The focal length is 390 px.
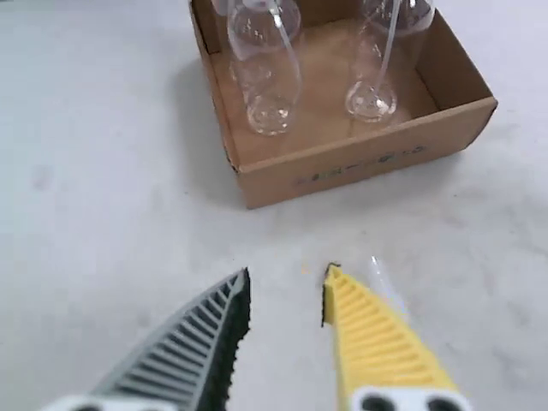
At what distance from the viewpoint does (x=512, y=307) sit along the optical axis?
0.220m

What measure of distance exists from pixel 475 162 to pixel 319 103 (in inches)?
4.45

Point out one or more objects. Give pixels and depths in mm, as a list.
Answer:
- box (360, 163): 225 mm

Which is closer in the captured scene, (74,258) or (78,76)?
(74,258)

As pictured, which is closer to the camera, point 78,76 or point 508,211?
point 508,211

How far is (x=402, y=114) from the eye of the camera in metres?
0.270

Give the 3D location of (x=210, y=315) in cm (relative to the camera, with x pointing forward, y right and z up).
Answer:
(10.3, -1.7, -2.9)

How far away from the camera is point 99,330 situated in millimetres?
228

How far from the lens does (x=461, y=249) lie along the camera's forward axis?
0.235m

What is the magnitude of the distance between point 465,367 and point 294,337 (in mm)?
93

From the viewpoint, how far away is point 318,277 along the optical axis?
233 mm

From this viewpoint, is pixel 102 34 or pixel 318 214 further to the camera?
pixel 102 34

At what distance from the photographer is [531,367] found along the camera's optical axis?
20.7 cm

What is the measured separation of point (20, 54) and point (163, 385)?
0.352m

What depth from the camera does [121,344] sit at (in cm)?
22.4

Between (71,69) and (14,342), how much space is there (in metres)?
0.210

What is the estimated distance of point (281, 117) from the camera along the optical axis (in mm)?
268

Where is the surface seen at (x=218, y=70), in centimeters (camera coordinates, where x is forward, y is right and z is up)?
(29.2, -4.3, 10.2)
